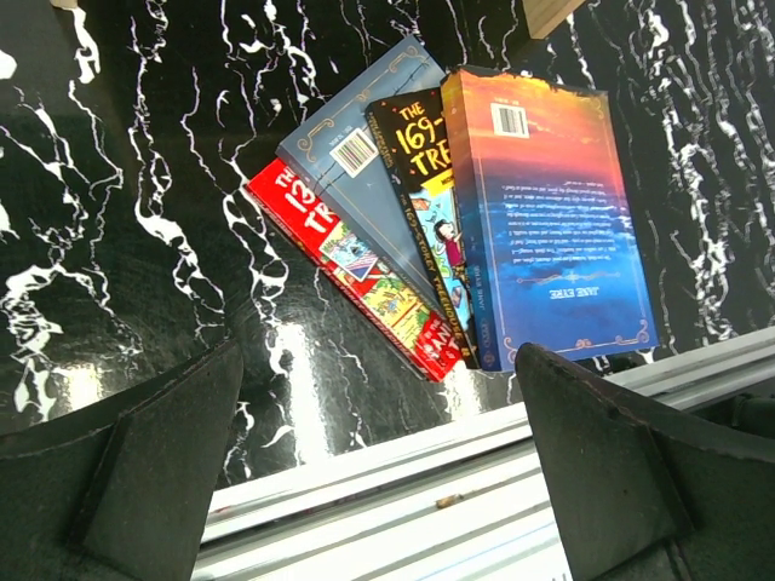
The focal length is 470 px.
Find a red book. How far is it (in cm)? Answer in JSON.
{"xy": [391, 305], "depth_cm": 34.4}
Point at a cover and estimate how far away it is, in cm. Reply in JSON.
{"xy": [555, 271], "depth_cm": 32.7}
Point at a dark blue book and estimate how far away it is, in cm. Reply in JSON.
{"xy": [332, 150], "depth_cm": 32.1}
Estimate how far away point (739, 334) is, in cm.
50.7
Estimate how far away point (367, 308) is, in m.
0.339
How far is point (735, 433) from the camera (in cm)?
7.8
